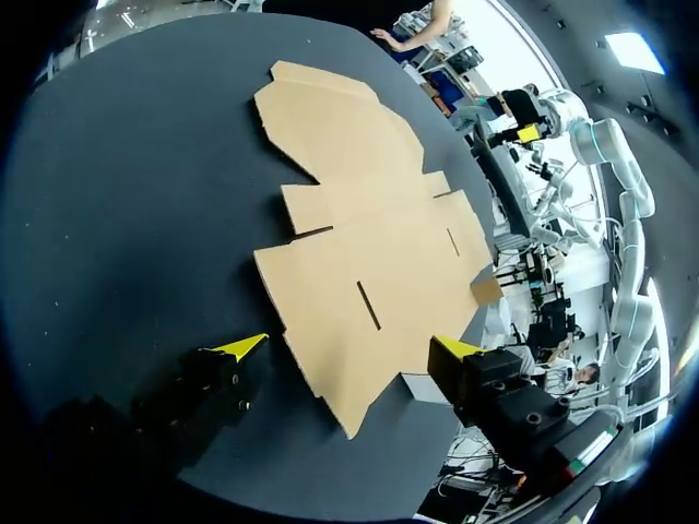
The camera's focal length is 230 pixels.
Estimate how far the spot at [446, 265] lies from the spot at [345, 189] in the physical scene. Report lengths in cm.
The distance is about 16.4 centimetres.
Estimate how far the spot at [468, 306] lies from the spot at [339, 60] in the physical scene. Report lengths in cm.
The distance is about 44.4 centimetres.
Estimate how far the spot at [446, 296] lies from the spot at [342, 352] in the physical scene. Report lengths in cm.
The distance is about 16.3 centimetres.
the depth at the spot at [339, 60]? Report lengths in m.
It's about 0.286 metres away.
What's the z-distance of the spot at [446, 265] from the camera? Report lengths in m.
It's about 0.278 metres away.
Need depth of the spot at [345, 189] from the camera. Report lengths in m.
About 0.201 metres from the camera.
